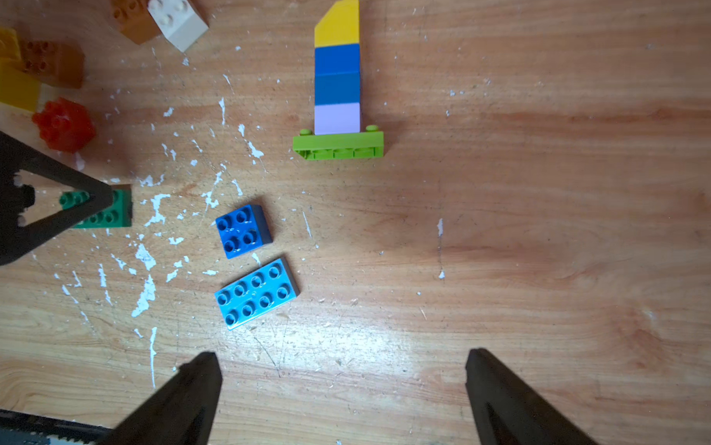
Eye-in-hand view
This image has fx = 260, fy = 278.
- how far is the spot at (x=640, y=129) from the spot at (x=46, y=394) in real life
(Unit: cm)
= 53.9
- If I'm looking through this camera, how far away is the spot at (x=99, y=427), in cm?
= 23.5
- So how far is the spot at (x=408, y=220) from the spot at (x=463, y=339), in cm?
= 9.3
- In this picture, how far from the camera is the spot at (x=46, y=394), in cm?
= 23.6
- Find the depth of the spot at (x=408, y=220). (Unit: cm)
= 20.6
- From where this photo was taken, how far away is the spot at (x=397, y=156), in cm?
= 20.7
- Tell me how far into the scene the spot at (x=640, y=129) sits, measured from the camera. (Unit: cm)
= 19.2
